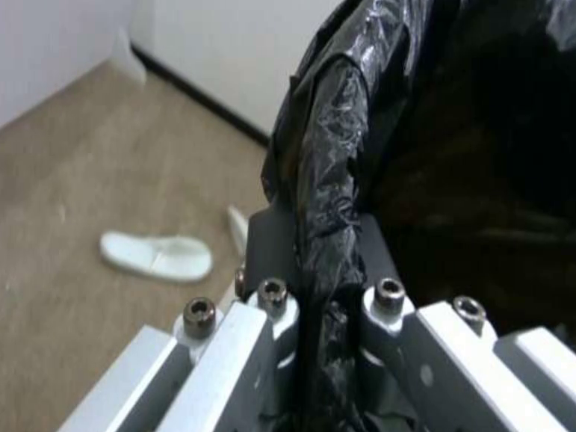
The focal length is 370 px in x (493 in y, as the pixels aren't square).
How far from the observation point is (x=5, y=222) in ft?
2.309

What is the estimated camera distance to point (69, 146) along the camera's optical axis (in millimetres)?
926

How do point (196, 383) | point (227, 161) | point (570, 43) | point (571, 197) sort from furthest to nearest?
1. point (227, 161)
2. point (571, 197)
3. point (570, 43)
4. point (196, 383)

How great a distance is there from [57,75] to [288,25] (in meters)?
0.795

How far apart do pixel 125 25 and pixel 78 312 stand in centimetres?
94.7

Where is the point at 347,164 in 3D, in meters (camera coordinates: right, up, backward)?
(0.018, 0.012, -0.108)

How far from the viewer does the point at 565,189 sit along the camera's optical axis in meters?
0.195

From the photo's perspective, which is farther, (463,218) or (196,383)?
(463,218)

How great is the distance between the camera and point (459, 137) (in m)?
0.192

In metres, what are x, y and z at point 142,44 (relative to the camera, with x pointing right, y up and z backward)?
(-0.569, 0.503, -1.381)

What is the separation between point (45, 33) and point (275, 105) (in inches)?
32.59

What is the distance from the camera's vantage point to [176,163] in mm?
1142

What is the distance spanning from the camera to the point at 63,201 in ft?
2.661

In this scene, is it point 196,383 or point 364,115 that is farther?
point 364,115

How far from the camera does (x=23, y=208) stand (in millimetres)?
744

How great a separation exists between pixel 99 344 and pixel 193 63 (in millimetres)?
982

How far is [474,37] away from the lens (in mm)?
170

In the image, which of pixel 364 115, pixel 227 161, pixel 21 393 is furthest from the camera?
pixel 227 161

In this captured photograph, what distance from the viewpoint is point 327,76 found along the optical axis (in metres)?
0.119

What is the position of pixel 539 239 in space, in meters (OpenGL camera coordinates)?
(0.135, -0.009, -0.199)

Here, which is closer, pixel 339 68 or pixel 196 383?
pixel 196 383

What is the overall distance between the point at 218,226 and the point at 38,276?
0.480 meters

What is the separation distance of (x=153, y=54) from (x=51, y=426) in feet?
3.696
